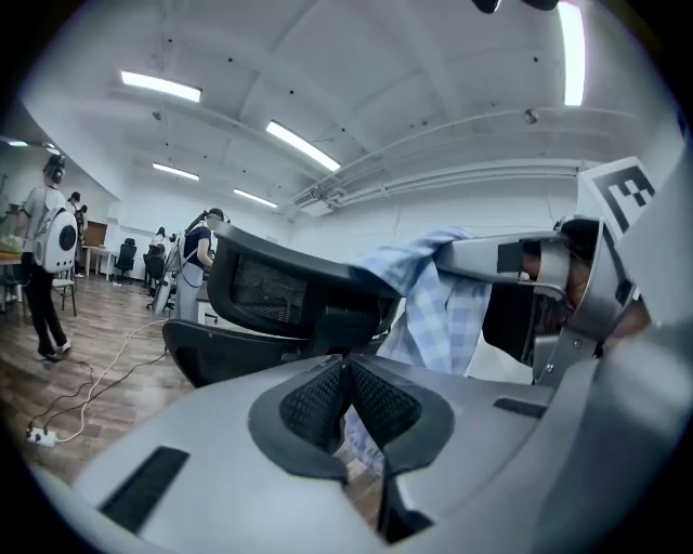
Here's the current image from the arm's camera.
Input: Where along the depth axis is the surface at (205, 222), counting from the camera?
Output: 130 centimetres
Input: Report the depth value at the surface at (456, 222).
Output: 210 centimetres
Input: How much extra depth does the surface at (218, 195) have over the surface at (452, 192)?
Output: 138 centimetres
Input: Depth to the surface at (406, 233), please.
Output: 267 centimetres
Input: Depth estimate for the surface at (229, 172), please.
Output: 318 centimetres
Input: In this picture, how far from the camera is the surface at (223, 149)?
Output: 248 centimetres
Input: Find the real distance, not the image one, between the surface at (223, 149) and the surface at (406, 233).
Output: 417 centimetres
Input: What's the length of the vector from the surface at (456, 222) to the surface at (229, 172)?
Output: 505 centimetres
